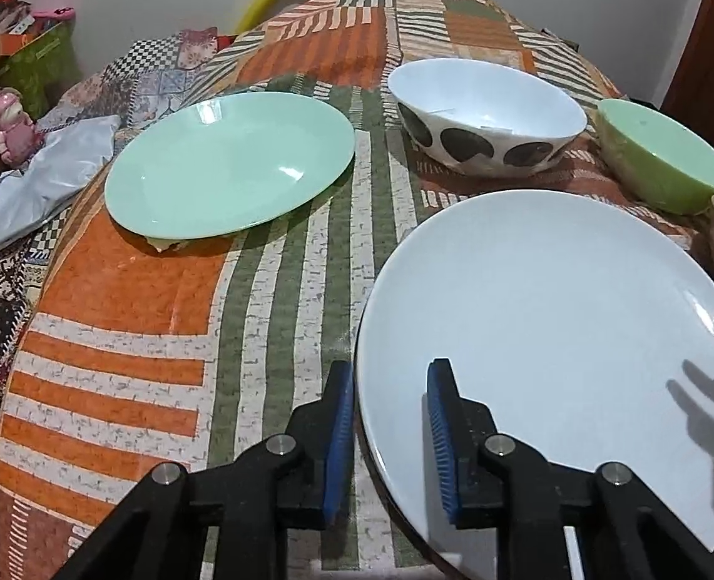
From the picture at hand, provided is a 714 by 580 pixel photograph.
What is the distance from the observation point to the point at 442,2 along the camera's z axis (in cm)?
53.0

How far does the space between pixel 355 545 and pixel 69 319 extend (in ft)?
0.588

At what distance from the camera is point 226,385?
0.512ft

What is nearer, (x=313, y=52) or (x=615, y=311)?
(x=615, y=311)

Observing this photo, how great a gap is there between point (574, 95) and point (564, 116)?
0.865ft

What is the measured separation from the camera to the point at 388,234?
19.9 centimetres

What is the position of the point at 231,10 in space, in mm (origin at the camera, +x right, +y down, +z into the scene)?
(-540, -1114, 1195)

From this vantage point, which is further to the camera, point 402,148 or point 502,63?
point 502,63

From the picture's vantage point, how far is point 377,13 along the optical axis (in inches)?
19.12

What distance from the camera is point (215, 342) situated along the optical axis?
0.549ft

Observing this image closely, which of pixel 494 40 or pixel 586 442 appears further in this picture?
pixel 494 40

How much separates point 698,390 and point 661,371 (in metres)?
0.024

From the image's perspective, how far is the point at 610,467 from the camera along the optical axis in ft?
0.201

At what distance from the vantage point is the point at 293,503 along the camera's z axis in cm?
6.8

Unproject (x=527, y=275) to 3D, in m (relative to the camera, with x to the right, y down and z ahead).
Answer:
(0.079, -0.006, 0.167)

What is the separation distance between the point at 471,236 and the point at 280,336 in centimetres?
9.8

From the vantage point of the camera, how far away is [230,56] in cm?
50.7
